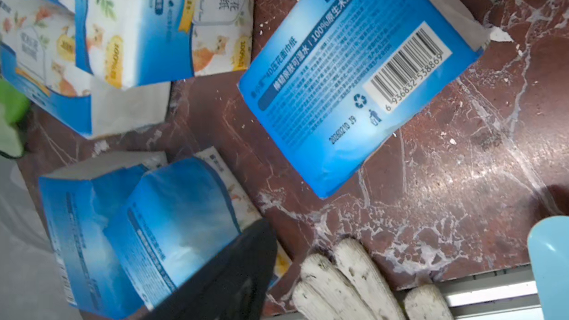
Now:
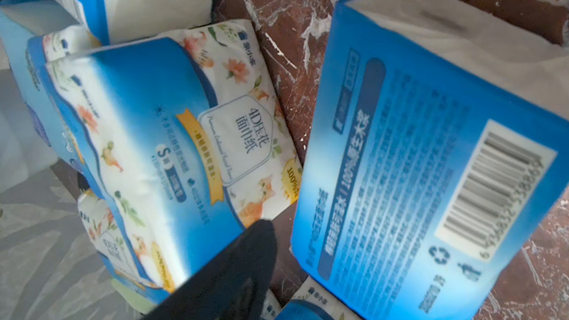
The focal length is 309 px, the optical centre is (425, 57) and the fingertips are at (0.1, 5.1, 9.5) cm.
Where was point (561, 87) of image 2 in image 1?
[469, 32]
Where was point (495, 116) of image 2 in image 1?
[428, 21]
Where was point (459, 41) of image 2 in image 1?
out of view
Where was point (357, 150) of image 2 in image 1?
[334, 16]
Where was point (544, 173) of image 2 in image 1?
[441, 63]
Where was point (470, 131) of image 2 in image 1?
[411, 24]
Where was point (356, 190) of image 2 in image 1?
[320, 43]
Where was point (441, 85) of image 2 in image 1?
out of view
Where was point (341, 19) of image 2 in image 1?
out of view
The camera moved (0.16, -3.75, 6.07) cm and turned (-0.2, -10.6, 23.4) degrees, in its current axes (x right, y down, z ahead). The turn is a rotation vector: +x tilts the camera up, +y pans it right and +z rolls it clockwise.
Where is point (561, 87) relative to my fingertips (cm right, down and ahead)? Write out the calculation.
In image 1: (469, 32)
Lens distortion: small
Without the rotation = (469, 32) rotated by (0.2, 10.6, -23.4) degrees = (513, 2)
Parallax in y = 2 - 87 = -85 px
Pixels from centre = 2 - 57 = -55 px
Depth = (focal length * move down - pixels from centre * move ahead) / parallax = (309 * (-3.75) - (-55) * 6.07) / (-85) = (-1158.75 - (-333.85)) / (-85) = -824.9 / (-85) = 9.7 cm
Right of the camera = (x - centre x) * depth / focal length = (561 - 425) * 9.7 / 309 = 4.3 cm
Down from the camera = (y - centre y) * depth / focal length = (87 - 57) * 9.7 / 309 = 0.9 cm
From the fingertips = (right, down, depth) - fingertips = (4.3, 0.9, 9.7) - (0.1, 5.1, 9.5) = (4.2, -4.2, 0.2) cm
Between the fingers? no
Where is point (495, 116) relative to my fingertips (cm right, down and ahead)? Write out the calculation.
In image 1: (428, 21)
Lens distortion: small
Without the rotation = (428, 21) rotated by (0.2, 10.6, -23.4) degrees = (469, 10)
Parallax in y = 10 - 116 = -106 px
Pixels from centre = 10 - 57 = -47 px
Depth = (focal length * move down - pixels from centre * move ahead) / parallax = (309 * (-3.75) - (-47) * 6.07) / (-106) = (-1158.75 - (-285.29)) / (-106) = -873.46 / (-106) = 8.2 cm
Right of the camera = (x - centre x) * depth / focal length = (495 - 425) * 8.2 / 309 = 1.9 cm
Down from the camera = (y - centre y) * depth / focal length = (116 - 57) * 8.2 / 309 = 1.6 cm
From the fingertips = (right, down, depth) - fingertips = (1.9, 1.6, 8.2) - (0.1, 5.1, 9.5) = (1.8, -3.5, -1.3) cm
Between the fingers? no
